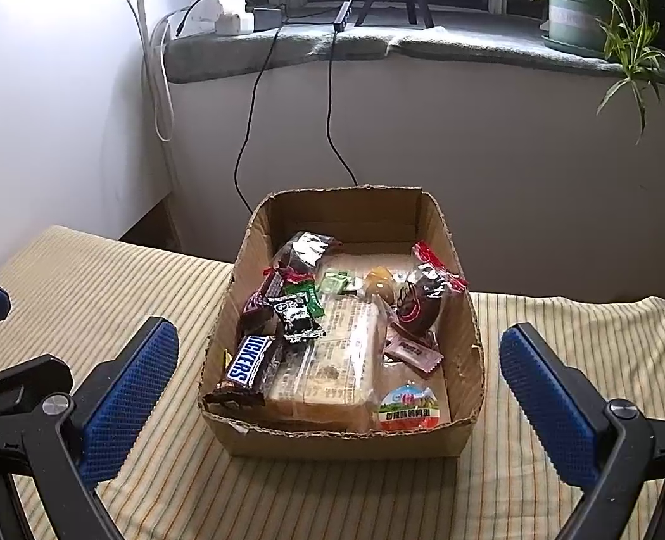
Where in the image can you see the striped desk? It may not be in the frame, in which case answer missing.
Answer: (309, 528)
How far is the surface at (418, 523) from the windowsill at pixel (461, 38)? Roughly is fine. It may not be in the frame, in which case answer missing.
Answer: 23 in
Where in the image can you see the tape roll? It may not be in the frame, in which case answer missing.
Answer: missing
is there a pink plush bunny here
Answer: no
